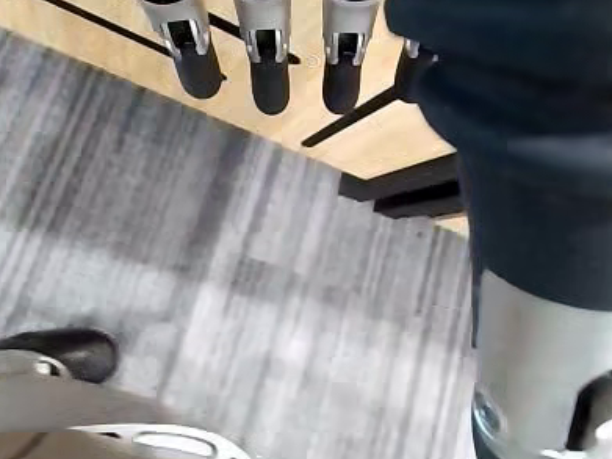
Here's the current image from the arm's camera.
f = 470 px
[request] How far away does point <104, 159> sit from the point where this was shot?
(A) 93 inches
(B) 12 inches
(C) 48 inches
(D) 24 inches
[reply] (D)
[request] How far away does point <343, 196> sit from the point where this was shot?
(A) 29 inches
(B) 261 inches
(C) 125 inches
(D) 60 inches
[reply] (A)
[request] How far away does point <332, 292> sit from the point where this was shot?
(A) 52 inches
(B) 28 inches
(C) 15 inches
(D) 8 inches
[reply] (B)
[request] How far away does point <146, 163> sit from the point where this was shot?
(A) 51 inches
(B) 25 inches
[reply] (B)
